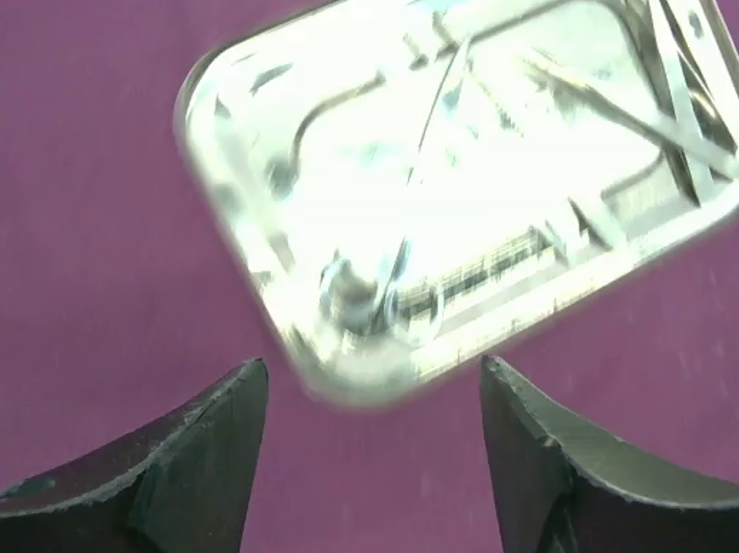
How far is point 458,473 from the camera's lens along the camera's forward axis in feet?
0.82

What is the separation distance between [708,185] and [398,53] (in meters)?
0.16

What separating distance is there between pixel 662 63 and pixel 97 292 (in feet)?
0.90

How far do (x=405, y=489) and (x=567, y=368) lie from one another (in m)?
0.09

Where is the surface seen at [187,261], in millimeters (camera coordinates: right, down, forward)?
(-77, -6, 241)

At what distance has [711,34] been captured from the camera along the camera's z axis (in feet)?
0.82

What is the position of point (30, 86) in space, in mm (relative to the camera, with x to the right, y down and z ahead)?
(-139, -78, 235)

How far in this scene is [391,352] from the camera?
245mm

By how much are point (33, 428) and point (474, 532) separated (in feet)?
0.64

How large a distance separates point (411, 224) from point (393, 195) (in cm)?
1.5

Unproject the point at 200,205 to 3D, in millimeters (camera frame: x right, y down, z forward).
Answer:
(-71, -30, 241)

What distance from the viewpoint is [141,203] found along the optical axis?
23.9 centimetres

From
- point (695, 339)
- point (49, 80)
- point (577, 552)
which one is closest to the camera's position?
point (577, 552)

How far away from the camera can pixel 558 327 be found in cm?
25.2

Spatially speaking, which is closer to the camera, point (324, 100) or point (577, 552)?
point (577, 552)

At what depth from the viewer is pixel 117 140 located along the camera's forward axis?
0.781 feet

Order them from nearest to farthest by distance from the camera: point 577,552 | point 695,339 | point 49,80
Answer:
point 577,552
point 49,80
point 695,339

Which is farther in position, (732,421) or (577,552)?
(732,421)

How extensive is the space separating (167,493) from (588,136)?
235mm

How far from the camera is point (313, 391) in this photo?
24.4 cm

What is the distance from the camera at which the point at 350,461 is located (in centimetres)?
24.6

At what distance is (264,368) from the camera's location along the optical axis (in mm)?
145

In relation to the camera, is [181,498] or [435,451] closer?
[181,498]
